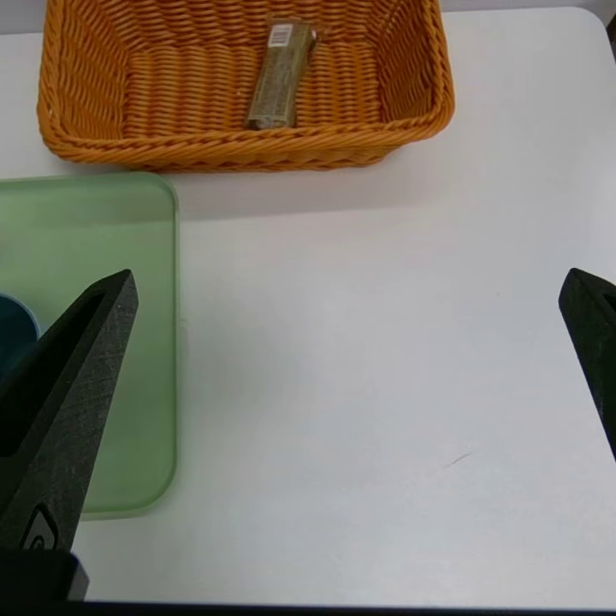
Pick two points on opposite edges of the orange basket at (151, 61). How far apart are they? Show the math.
Physical size ≈ 29.7 cm
Edges: (39, 85), (452, 85)
Size in the image = 452 − 39 = 413 px
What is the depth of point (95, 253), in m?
0.450
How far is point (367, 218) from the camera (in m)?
0.465
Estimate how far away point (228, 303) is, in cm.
44.0
